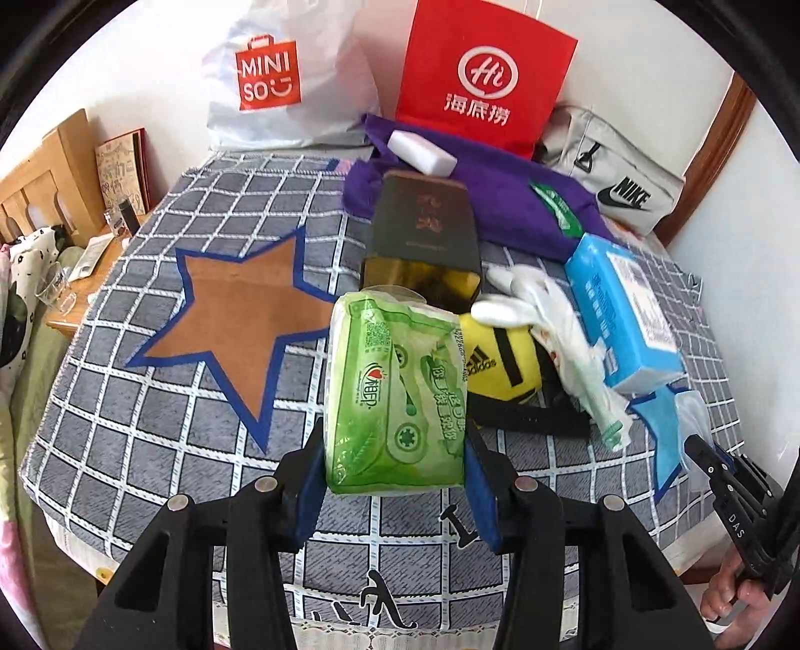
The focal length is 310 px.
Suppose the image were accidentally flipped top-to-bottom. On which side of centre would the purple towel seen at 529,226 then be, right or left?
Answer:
right
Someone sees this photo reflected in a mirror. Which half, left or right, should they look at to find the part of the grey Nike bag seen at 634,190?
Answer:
left
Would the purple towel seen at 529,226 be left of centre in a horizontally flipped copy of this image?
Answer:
yes
